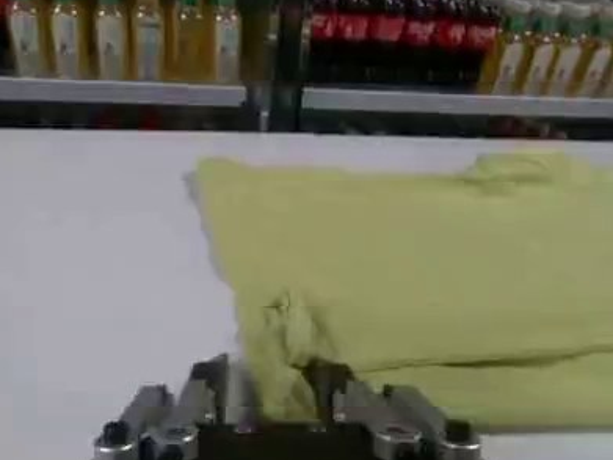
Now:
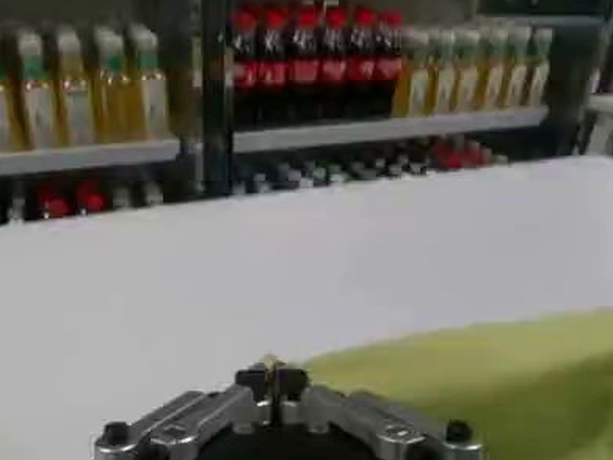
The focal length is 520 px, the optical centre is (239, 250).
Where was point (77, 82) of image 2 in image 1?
[150, 13]
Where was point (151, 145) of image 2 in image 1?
[217, 88]
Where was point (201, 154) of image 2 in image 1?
[268, 108]
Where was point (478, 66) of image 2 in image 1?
[582, 45]
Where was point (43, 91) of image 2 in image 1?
[115, 20]
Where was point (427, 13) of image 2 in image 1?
out of view
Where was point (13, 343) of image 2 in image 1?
[48, 231]
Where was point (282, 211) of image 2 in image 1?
[350, 152]
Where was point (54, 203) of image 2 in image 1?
hidden
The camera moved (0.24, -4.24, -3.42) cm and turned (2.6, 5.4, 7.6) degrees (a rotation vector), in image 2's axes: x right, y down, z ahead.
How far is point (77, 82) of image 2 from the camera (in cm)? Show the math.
Match in image 1: (150, 13)
Lens distortion: small
Corrected for the turn = (150, 13) rotated by (-2.6, -5.4, -7.6) degrees = (71, 53)
Parallax in y = 53 - 82 = -29 px
Pixels from centre = 53 - 250 = -197 px
Depth = (focal length * move down - pixels from centre * move ahead) / parallax = (520 * (-4.24) - (-197) * (-3.42)) / (-29) = (-2204.8 - 673.74) / (-29) = -2878.54 / (-29) = 99.3 cm
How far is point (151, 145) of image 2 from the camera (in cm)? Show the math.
Match in image 1: (217, 88)
Lens distortion: small
Corrected for the turn = (217, 88) rotated by (-2.6, -5.4, -7.6) degrees = (149, 120)
Parallax in y = 120 - 145 = -25 px
Pixels from centre = 120 - 250 = -130 px
Depth = (focal length * move down - pixels from centre * move ahead) / parallax = (520 * (-4.24) - (-130) * (-3.42)) / (-25) = (-2204.8 - 444.6) / (-25) = -2649.4 / (-25) = 106.0 cm
